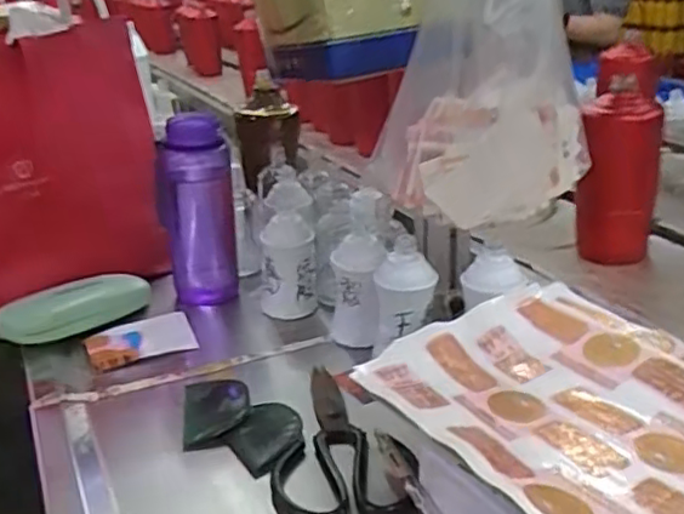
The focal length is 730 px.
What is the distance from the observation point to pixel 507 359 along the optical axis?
57.3 cm

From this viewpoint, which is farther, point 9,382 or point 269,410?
point 9,382

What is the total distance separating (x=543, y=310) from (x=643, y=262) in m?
0.24

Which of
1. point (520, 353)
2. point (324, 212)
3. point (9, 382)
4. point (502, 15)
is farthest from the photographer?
point (9, 382)

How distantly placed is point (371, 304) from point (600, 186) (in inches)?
10.73

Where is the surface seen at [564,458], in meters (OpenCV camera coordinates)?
(0.140, 0.127, 0.458)

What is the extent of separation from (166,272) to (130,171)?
0.402ft

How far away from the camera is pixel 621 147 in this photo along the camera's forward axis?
71.9cm

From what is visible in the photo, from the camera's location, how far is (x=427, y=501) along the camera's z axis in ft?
1.58

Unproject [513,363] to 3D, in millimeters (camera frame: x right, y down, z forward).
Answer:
(135, 83, 572)

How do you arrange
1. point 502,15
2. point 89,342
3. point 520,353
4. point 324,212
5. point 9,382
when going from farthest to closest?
1. point 9,382
2. point 324,212
3. point 89,342
4. point 520,353
5. point 502,15

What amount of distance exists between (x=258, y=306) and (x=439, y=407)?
11.58 inches

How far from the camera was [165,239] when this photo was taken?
2.607 feet

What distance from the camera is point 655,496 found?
1.388 ft

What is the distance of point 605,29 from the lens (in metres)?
1.99

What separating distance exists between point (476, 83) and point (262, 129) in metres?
0.41

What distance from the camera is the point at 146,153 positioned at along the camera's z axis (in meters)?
0.88

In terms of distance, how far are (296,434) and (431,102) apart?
11.04 inches

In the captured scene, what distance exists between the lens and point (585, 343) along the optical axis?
22.51 inches

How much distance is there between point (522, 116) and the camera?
0.57m

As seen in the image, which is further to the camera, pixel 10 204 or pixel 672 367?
pixel 10 204

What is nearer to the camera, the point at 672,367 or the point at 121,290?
the point at 672,367

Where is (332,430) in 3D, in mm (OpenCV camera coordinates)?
(-7, 136, 570)
